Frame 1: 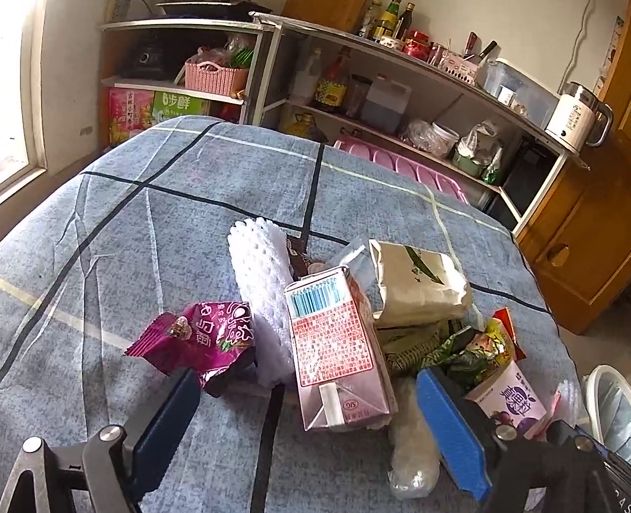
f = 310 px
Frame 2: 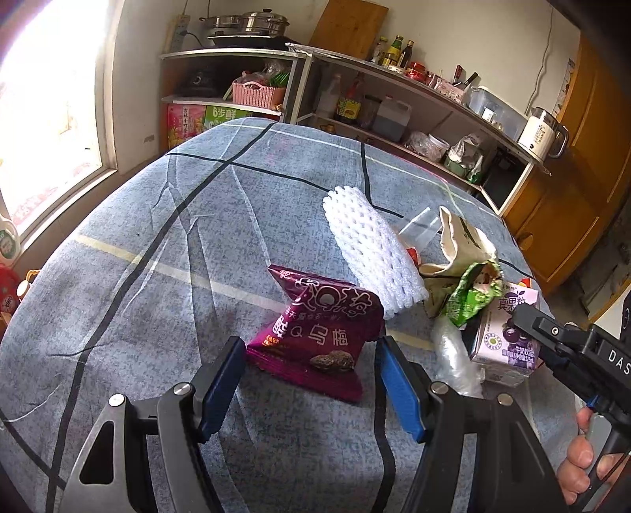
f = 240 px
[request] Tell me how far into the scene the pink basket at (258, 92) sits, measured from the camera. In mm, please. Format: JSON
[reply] {"result_mm": 738}
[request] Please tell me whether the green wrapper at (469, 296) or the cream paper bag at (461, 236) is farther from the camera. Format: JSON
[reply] {"result": "cream paper bag"}
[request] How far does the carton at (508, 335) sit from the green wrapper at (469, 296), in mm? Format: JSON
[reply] {"result_mm": 45}
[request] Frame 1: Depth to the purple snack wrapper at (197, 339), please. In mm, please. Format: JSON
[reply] {"result_mm": 129}
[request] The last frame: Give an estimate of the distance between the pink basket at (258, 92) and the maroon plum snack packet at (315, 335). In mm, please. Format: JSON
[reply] {"result_mm": 1003}
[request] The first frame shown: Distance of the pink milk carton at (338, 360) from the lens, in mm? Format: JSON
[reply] {"result_mm": 124}
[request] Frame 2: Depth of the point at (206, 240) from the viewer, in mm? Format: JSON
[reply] {"result_mm": 157}
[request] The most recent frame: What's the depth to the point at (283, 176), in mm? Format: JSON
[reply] {"result_mm": 244}
